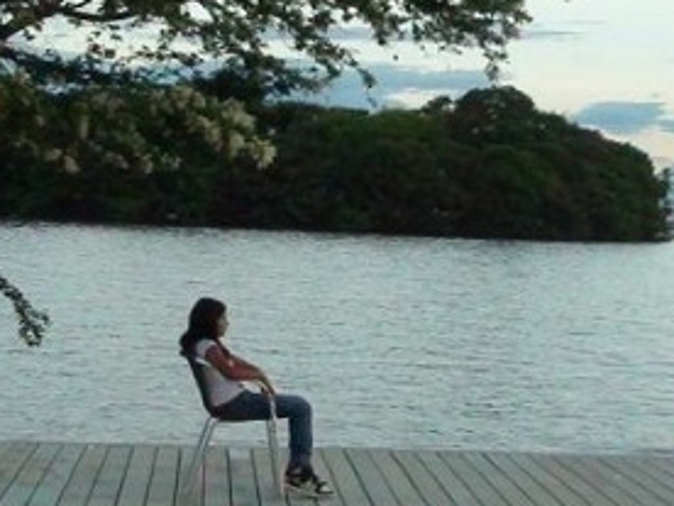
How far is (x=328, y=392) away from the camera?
28.9 metres

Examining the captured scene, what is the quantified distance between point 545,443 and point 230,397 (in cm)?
1339

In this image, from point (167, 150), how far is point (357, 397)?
1304cm

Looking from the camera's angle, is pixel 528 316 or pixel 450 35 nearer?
pixel 450 35

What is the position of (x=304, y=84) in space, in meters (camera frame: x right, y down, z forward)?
(-0.28, -1.45, 16.28)

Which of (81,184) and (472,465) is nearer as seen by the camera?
(472,465)

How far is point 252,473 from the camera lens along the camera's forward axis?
1228 cm

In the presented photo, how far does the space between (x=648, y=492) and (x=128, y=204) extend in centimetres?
669

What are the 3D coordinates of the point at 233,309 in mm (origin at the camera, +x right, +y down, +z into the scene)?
(-2586, 1402, 47035)

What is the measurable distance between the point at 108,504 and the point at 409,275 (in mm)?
59971

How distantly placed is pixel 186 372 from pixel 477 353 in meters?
9.78

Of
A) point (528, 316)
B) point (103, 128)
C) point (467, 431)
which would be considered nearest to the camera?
point (103, 128)

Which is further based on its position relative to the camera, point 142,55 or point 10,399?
point 10,399

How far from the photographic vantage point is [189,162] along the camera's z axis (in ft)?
53.0

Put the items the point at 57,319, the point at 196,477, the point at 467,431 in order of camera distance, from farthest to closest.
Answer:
the point at 57,319
the point at 467,431
the point at 196,477

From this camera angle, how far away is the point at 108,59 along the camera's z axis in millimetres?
15889

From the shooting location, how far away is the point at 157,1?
15050 mm

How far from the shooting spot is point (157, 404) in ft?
84.1

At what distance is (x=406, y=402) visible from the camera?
92.2 ft

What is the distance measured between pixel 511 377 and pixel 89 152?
18756mm

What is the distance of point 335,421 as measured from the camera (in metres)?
25.1

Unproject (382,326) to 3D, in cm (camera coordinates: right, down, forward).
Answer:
(105, 170, 4359)

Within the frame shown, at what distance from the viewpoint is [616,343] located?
43807mm
